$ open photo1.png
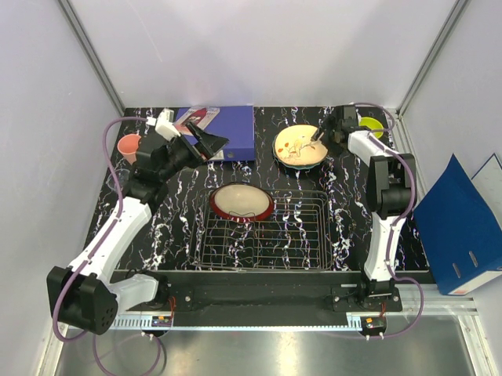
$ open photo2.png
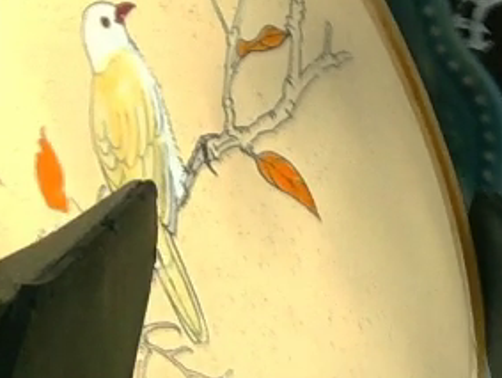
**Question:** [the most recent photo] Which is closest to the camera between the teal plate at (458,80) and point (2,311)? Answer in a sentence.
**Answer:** Point (2,311) is in front.

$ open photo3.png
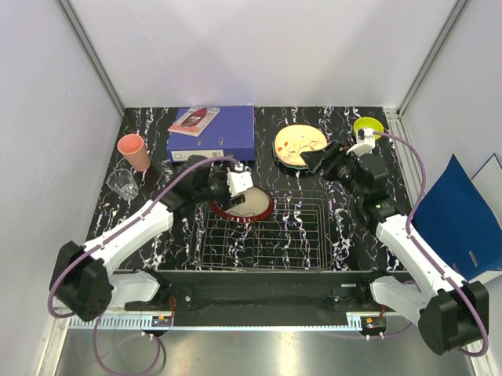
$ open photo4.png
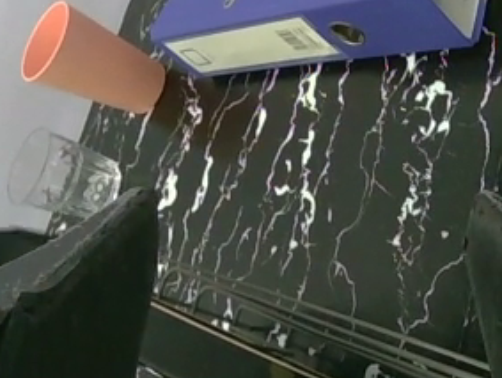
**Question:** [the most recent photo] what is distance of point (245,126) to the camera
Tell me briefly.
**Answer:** 61.7 cm.

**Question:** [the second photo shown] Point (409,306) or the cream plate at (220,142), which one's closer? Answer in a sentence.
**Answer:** Point (409,306) is the nearer one.

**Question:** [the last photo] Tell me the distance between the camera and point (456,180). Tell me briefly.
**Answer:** Around 43.1 cm.

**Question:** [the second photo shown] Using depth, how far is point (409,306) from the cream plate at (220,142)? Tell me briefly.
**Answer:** Straight line: 6.3 cm.

